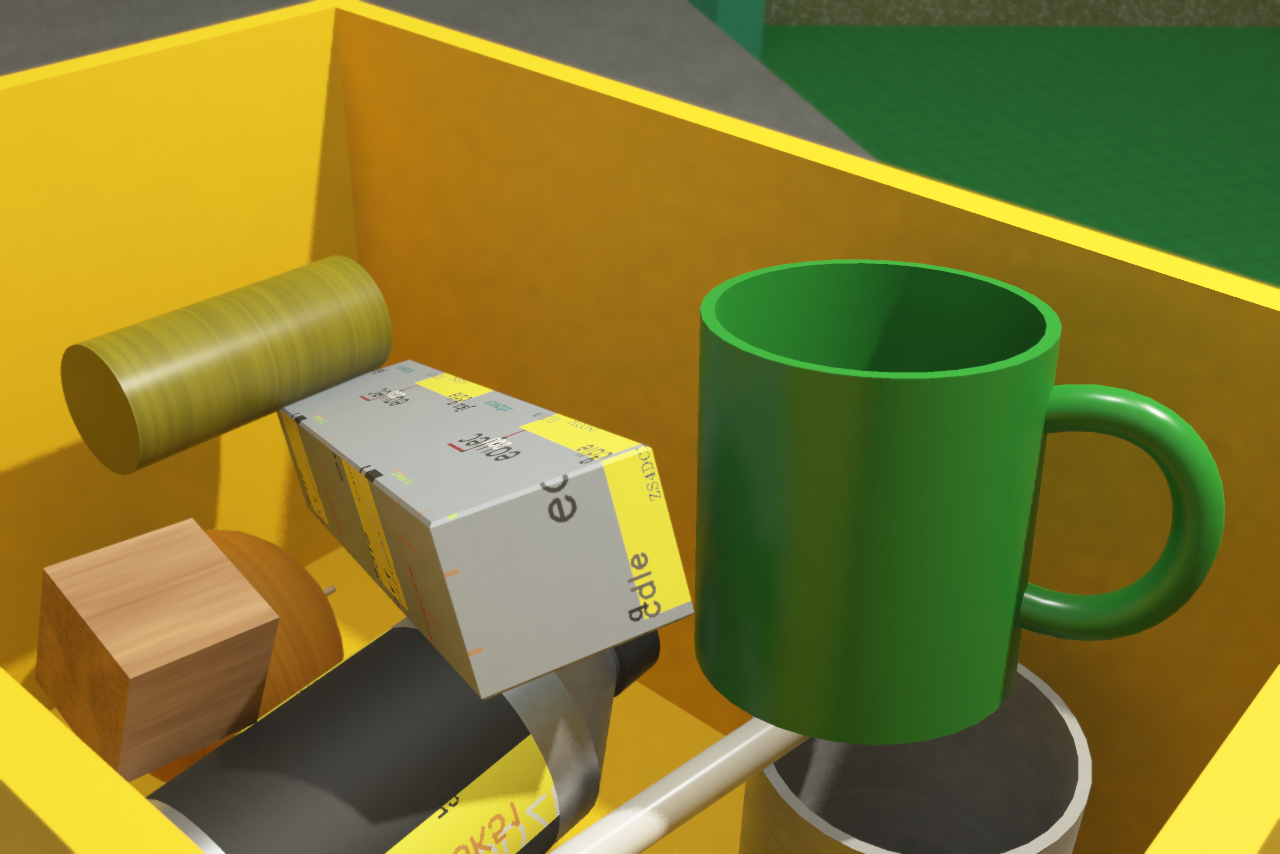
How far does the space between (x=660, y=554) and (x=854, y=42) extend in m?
3.210

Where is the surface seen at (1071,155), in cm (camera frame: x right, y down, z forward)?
(84.1, -52.9, 272.2)

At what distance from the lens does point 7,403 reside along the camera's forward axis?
43.4 cm

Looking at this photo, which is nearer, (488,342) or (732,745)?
(732,745)

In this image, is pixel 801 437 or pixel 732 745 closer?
pixel 801 437

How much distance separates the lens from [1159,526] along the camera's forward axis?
34.1 cm

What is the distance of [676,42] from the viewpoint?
1.174 m

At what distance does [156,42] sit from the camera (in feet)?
1.428

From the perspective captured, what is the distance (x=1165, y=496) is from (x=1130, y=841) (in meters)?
0.110

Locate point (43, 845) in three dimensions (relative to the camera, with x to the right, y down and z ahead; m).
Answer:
(-0.076, 0.054, 0.178)

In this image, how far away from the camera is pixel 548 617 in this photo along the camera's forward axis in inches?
10.45

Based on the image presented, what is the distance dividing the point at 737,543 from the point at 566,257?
6.98 inches

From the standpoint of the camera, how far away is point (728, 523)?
0.294 meters

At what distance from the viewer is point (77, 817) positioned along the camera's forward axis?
6.86 inches

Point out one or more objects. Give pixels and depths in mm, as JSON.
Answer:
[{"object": "mug", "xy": [901, 496], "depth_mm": 272}, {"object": "bottle", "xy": [409, 759], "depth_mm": 286}]

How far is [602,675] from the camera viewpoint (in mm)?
331

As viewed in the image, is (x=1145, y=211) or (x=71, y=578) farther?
(x=1145, y=211)

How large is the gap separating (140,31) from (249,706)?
100.6cm
